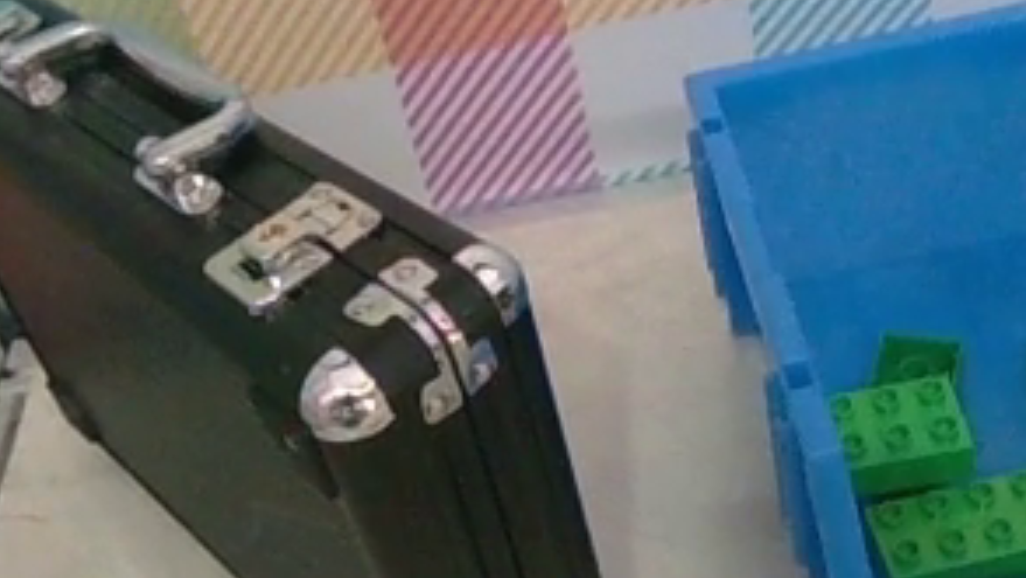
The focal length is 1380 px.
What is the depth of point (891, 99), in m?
0.546
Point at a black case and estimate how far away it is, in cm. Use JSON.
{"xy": [306, 362], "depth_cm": 31.9}
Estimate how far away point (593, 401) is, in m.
0.581
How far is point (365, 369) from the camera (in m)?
0.314
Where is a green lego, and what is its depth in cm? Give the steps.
Location: (905, 436)
Edges: (894, 382), (915, 489)
Size in pixels = √((915 − 894)² + (489 − 382)²) = 109 px
Real size ≈ 3.7 cm
Depth = focal length × real size ÷ size in pixels = 1380 × 3.7 ÷ 109 = 46.8 cm
